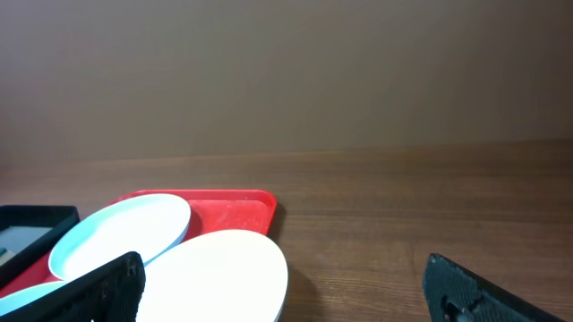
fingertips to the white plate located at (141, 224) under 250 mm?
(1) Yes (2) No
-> (2) No
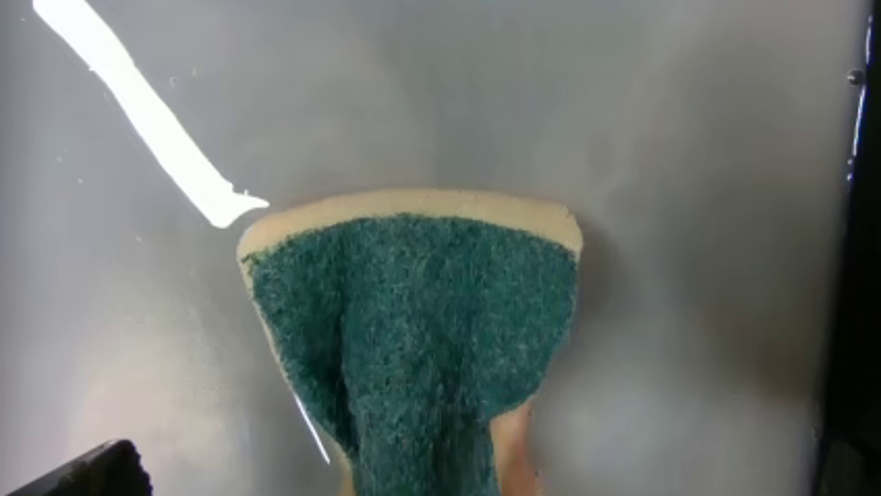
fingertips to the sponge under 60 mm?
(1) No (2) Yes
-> (2) Yes
